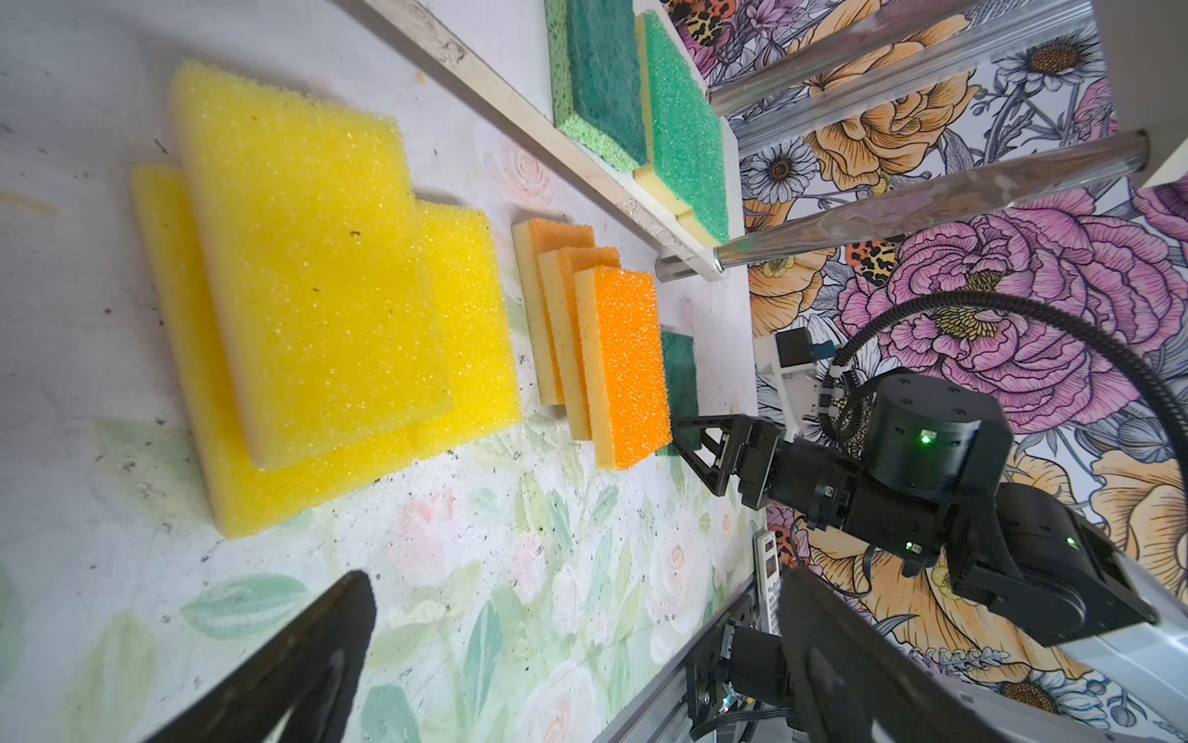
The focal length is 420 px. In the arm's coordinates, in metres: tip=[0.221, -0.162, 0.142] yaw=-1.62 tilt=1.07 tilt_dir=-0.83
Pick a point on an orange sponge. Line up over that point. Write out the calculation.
Orange sponge: pixel (616, 295)
Where the gripper would land: (322, 534)
Error right in the image ~ 0.129 m
Error up in the image ~ 0.120 m
Image right, in the arm's axes = (cos(yaw), sin(yaw)) = (cos(-1.62), sin(-1.62)) = (-0.049, -0.999)
Image up, in the arm's axes = (-sin(yaw), cos(yaw)) = (0.999, -0.049)
Move = error right * image right + error up * image up = 0.129 * (-0.049, -0.999) + 0.120 * (0.999, -0.049) = (0.114, -0.135) m
Goal = tip + move = (0.221, -0.162) + (0.114, -0.135) = (0.335, -0.297) m
Length of the move = sqrt(0.114**2 + (-0.135)**2) = 0.177 m
Lined up before the move (within 0.02 m)? 0.177 >= 0.02, so no
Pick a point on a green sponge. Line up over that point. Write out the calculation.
Green sponge: pixel (591, 37)
Where the gripper would land: (322, 534)
Error right in the image ~ 0.070 m
Error up in the image ~ 0.233 m
Image right, in the arm's axes = (cos(yaw), sin(yaw)) = (cos(-1.62), sin(-1.62)) = (-0.049, -0.999)
Image up, in the arm's axes = (-sin(yaw), cos(yaw)) = (0.999, -0.049)
Move = error right * image right + error up * image up = 0.070 * (-0.049, -0.999) + 0.233 * (0.999, -0.049) = (0.229, -0.081) m
Goal = tip + move = (0.221, -0.162) + (0.229, -0.081) = (0.450, -0.243) m
Length of the move = sqrt(0.229**2 + (-0.081)**2) = 0.243 m
Lined up before the move (within 0.02 m)? 0.243 >= 0.02, so no
